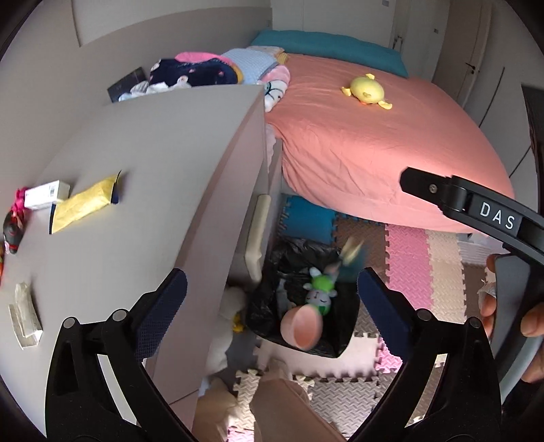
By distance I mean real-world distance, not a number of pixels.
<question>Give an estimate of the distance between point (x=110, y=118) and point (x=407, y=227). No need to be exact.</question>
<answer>132 centimetres</answer>
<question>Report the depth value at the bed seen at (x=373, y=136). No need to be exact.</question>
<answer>70 centimetres</answer>
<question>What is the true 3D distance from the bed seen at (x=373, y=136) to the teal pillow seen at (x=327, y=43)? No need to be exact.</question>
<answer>126 centimetres</answer>
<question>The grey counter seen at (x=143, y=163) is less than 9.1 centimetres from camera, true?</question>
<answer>no</answer>
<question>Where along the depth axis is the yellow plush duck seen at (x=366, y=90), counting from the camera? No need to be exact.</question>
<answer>80 centimetres</answer>
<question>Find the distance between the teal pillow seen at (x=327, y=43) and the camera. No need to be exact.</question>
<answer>126 centimetres</answer>
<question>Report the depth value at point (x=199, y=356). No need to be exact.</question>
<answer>22 centimetres</answer>
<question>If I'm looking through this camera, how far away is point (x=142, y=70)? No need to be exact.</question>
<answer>48 centimetres</answer>
